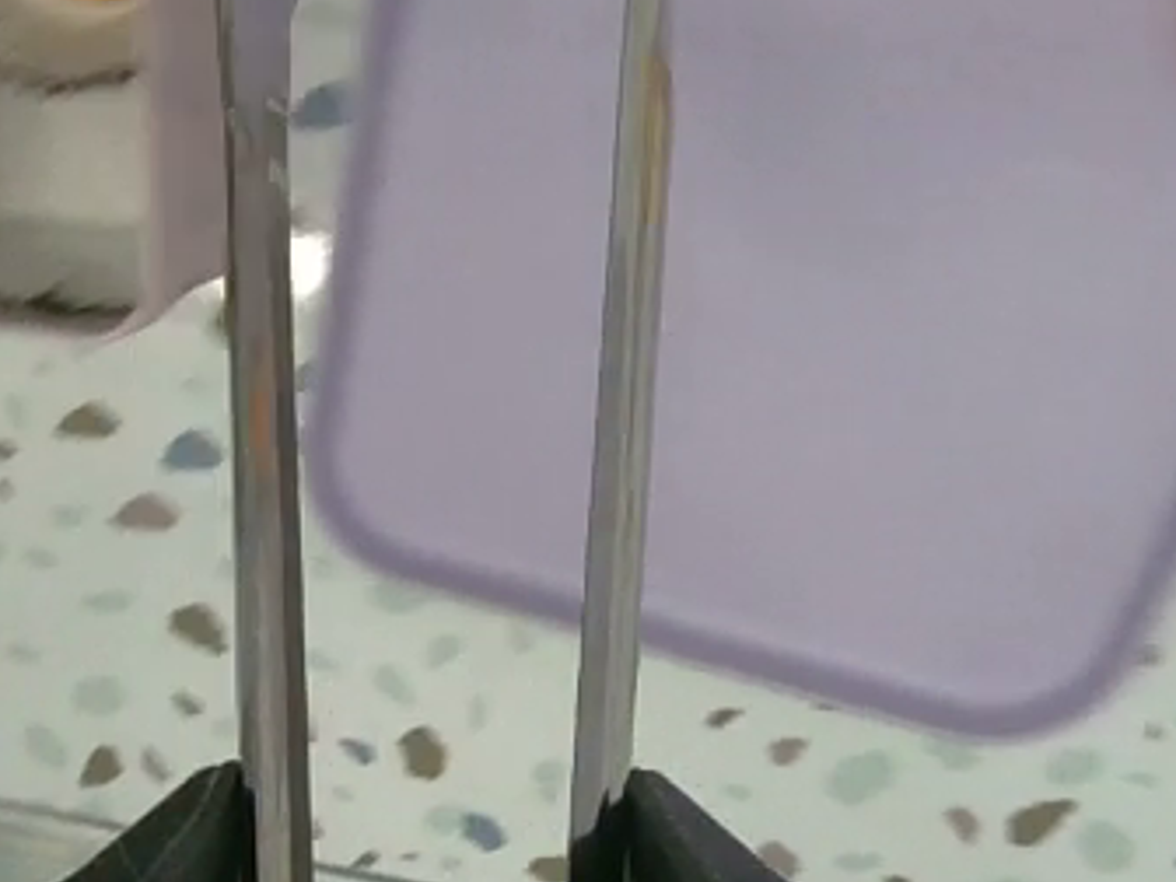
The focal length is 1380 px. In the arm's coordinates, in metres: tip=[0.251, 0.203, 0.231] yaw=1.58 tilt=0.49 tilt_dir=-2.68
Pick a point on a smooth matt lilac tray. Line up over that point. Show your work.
Smooth matt lilac tray: pixel (995, 264)
Where the gripper would land: (638, 348)
Error right in the picture ≈ 0.081 m
Error up in the picture ≈ 0.022 m
Picture right, in the arm's axes = (cos(yaw), sin(yaw)) = (cos(1.58), sin(1.58)) = (-0.009, 1.000)
Picture up, in the arm's axes = (-sin(yaw), cos(yaw)) = (-1.000, -0.009)
Move = error right × picture right + error up × picture up = 0.081 × (-0.009, 1.000) + 0.022 × (-1.000, -0.009) = (-0.023, 0.081) m
Target = tip + move = (0.251, 0.203) + (-0.023, 0.081) = (0.228, 0.284) m
Distance to move = √((-0.023)² + 0.081²) = 0.084 m
Lined up before moving (within 0.02 m)? 0.084 ≥ 0.02, so no
